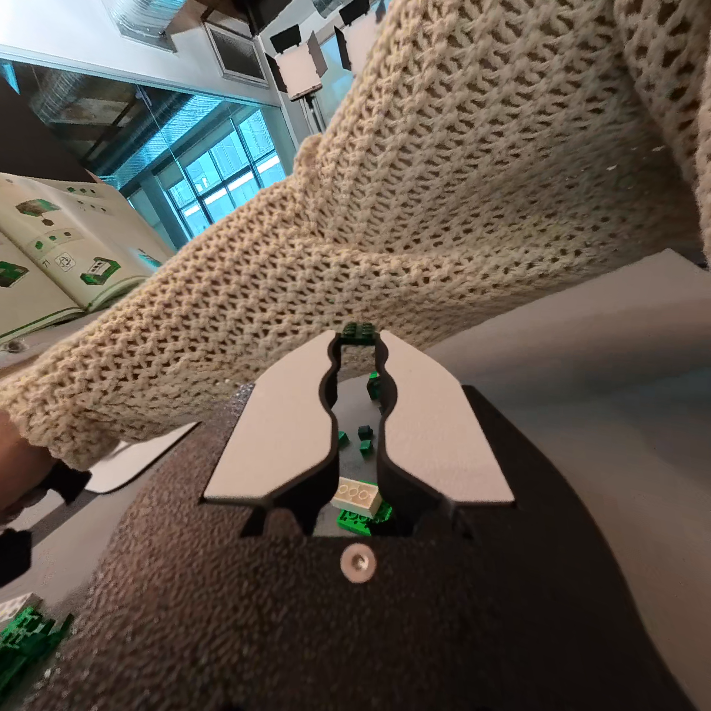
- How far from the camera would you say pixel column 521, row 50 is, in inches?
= 3.8
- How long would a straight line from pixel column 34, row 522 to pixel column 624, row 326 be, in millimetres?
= 624
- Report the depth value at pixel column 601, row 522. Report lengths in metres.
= 0.145
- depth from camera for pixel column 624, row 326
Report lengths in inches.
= 10.9
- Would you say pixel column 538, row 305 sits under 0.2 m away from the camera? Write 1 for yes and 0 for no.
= 0
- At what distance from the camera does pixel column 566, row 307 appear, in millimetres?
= 341
